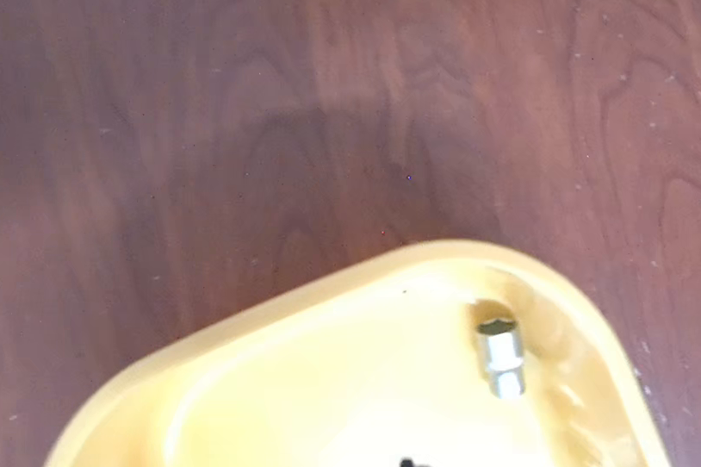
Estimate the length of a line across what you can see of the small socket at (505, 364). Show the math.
Physical size ≈ 2.9 cm
Opposite edges: (495, 318), (513, 399)
Size in pixels = √((513 - 495)² + (399 - 318)²) = 83 px
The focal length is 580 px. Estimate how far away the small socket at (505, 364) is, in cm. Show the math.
Depth = focal length · physical size / size in pixels = 580 · 2.9 / 83 = 20.3 cm
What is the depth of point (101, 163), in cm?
22.0
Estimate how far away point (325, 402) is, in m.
0.213
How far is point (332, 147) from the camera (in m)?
0.222
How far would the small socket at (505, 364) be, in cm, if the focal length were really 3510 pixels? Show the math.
Depth = focal length · physical size / size in pixels = 3510 · 2.9 / 83 = 122.6 cm
